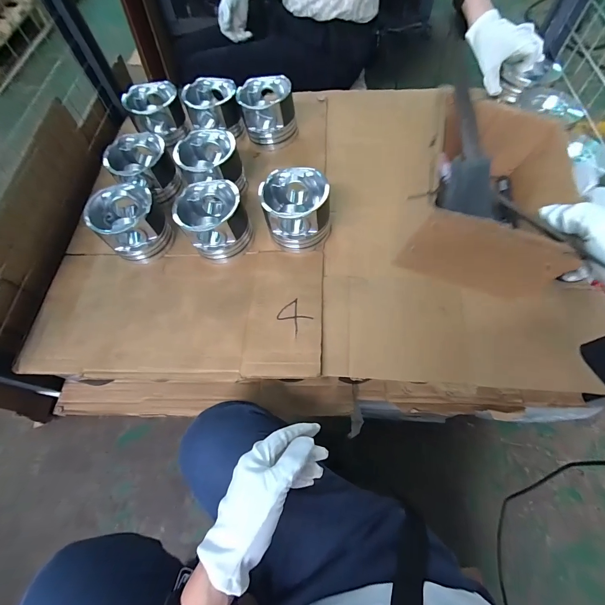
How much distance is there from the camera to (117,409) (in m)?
0.591

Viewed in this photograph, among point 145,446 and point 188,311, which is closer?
point 188,311

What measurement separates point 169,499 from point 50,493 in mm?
298

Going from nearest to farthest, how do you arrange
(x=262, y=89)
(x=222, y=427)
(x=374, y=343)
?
1. (x=222, y=427)
2. (x=374, y=343)
3. (x=262, y=89)

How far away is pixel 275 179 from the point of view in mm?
540

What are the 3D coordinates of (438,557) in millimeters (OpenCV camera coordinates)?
(170, 318, 394)

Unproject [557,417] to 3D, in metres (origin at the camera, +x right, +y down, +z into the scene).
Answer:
(0.456, 0.205, 0.565)

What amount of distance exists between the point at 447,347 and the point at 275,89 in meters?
0.615

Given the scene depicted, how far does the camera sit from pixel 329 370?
1.553 ft

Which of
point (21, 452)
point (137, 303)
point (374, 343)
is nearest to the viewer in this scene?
point (374, 343)

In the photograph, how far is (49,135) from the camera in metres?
0.620

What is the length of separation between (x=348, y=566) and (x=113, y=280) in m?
0.568

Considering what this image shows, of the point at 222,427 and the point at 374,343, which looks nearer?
the point at 222,427

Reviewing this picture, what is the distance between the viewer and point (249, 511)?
28.6cm

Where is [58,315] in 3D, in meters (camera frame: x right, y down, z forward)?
(-0.427, 0.023, 0.553)

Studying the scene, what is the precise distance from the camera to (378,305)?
51.3 centimetres

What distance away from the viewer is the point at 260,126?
25.86 inches

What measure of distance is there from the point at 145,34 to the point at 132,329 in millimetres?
1317

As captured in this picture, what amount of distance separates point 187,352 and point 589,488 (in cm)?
92.4

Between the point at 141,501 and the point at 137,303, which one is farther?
the point at 141,501

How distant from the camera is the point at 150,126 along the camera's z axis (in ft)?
2.243

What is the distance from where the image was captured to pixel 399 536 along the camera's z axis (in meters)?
0.388

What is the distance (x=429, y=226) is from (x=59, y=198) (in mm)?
724
